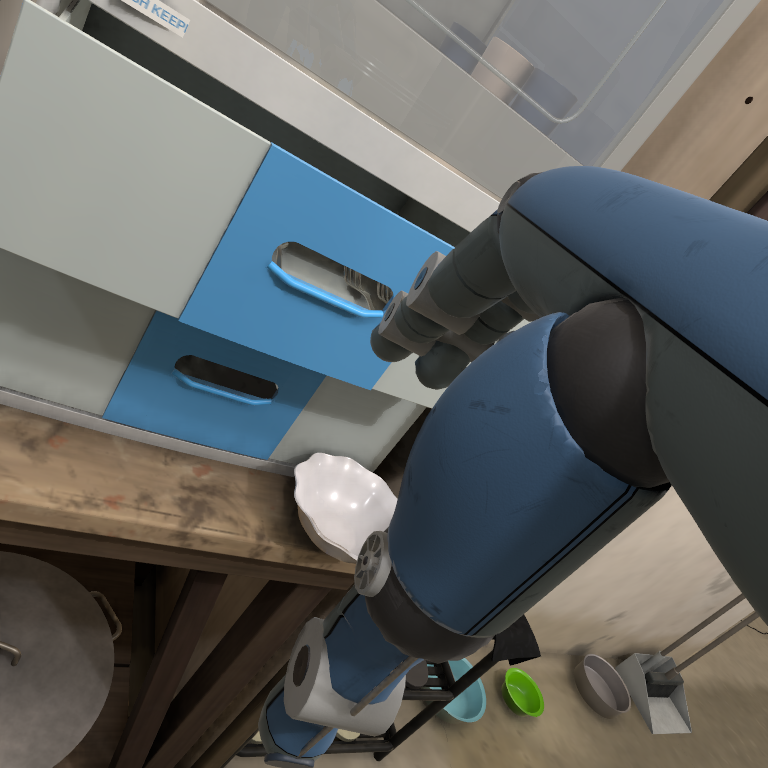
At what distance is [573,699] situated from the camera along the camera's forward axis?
1.934 metres

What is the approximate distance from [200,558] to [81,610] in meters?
0.447

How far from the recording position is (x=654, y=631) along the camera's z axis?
2180 millimetres

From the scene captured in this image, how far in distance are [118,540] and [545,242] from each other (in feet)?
1.768

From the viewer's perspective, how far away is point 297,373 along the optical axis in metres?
0.593

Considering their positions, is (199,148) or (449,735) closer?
(199,148)

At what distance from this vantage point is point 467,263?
0.716 feet

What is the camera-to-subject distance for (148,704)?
0.834m

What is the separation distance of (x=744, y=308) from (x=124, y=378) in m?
0.540

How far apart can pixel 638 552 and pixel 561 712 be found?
1.867 feet

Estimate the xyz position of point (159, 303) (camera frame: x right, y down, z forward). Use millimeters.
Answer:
(-160, -57, 427)

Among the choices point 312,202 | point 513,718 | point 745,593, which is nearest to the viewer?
point 745,593

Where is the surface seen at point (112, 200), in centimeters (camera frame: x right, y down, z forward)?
(-17.1, -11.5, 37.8)

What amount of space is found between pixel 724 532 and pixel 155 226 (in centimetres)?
38.6

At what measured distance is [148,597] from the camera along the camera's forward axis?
135.3 cm

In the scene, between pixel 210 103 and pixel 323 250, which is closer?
pixel 323 250

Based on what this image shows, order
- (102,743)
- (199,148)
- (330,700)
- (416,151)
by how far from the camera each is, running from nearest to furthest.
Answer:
1. (330,700)
2. (199,148)
3. (416,151)
4. (102,743)

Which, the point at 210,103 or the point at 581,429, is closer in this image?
the point at 581,429

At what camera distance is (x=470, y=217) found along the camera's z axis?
0.538m

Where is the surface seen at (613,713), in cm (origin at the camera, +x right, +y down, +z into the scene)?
(73.8, 106.0, 193.1)

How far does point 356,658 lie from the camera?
0.554 ft

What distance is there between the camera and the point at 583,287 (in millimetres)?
129

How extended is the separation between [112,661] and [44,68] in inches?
33.29
